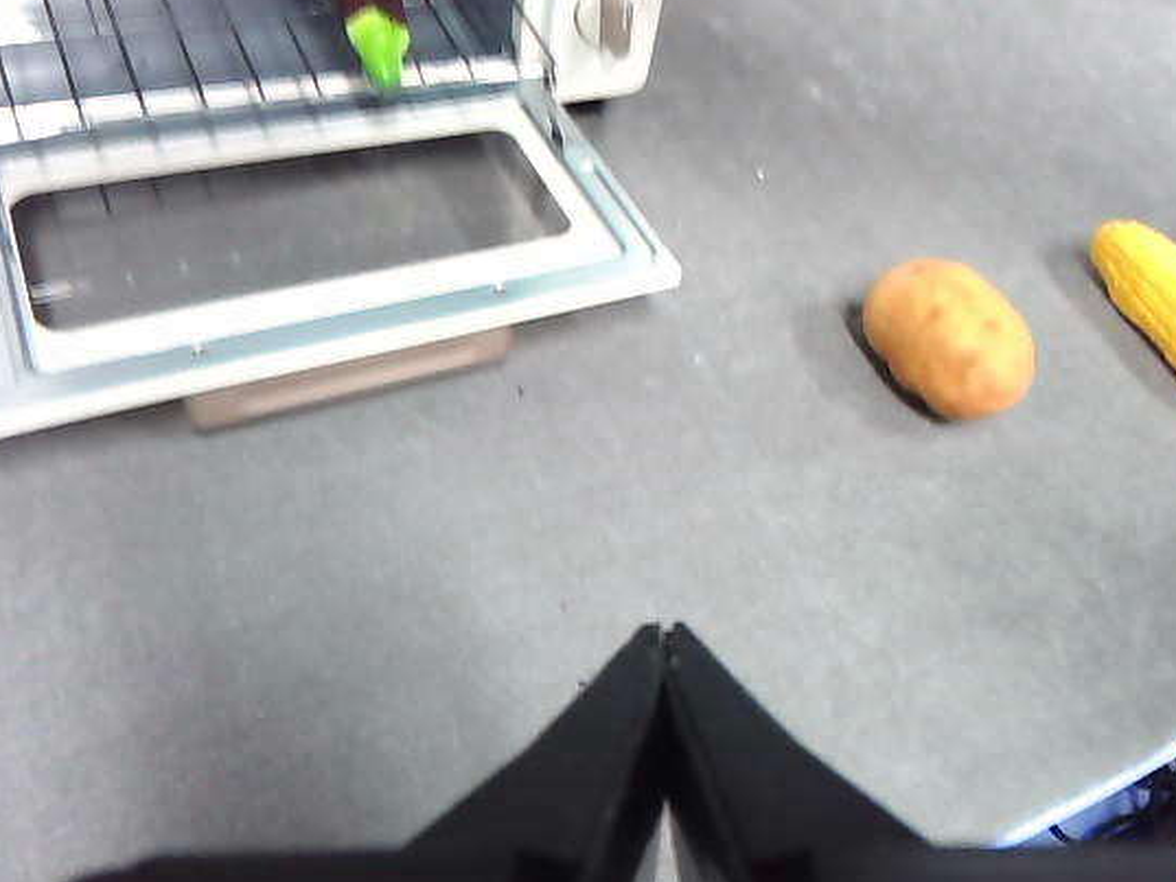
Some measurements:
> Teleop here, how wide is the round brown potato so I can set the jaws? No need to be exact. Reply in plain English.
The span of the round brown potato from edge to edge is 6cm.
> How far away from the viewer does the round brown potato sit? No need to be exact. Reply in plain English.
The z-distance from the camera to the round brown potato is 46cm.
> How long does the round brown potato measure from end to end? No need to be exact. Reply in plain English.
Measured end to end, the round brown potato is approximately 9cm.
